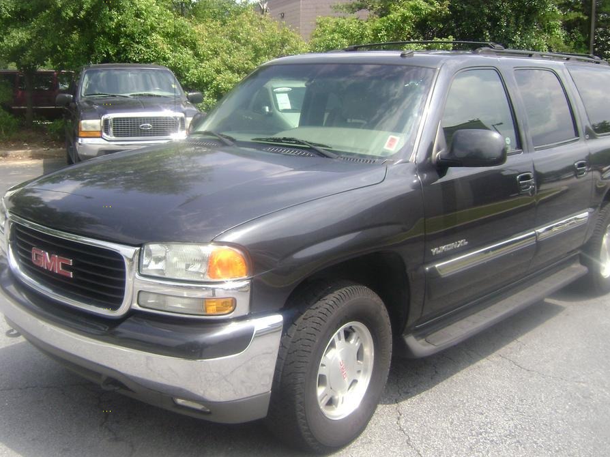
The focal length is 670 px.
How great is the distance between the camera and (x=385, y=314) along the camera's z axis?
3.33m

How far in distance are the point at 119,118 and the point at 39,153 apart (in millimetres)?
4720

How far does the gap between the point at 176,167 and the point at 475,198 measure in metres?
1.68

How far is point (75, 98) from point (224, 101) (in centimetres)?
794

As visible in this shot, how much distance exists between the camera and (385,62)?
160 inches

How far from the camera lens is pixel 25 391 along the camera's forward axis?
3704 millimetres

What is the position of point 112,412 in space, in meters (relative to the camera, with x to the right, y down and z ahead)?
(-1.01, 0.97, 3.54)

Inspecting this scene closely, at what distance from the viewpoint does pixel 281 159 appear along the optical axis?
3.62 metres

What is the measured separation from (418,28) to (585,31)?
9.37 meters

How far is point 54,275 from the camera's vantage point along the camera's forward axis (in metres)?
3.08

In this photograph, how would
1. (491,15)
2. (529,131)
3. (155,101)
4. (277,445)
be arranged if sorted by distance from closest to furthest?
1. (277,445)
2. (529,131)
3. (155,101)
4. (491,15)

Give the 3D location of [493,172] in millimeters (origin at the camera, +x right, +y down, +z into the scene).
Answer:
(1124, -336, 3983)

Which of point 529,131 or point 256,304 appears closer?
point 256,304

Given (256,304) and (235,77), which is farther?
(235,77)

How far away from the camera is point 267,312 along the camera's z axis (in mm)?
2758

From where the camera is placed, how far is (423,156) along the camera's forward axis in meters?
3.58

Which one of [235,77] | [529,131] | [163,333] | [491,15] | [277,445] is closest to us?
[163,333]

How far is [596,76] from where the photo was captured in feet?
18.0

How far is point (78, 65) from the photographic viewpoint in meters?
15.5

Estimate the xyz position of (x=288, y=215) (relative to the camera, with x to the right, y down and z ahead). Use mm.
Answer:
(-71, -54, 2873)

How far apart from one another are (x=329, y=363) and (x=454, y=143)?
1328 millimetres

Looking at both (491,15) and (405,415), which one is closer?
(405,415)

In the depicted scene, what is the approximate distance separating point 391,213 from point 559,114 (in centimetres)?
222
